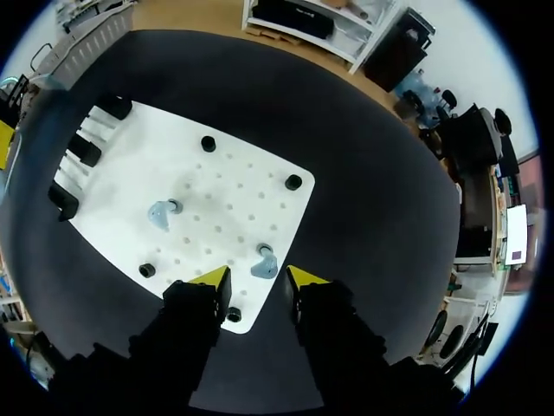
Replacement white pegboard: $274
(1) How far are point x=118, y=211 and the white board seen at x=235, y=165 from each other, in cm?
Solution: 12.0 centimeters
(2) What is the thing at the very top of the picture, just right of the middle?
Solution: It's a white shelf unit with a dark object sitting on it.
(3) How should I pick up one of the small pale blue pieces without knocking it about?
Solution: Grip it gently by its sides and lift it straight up.
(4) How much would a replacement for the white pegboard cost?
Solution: A replacement costs $274.
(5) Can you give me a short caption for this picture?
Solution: A black gripper with yellow tips reaches toward a white board holding small pale blue pieces on a dark table.
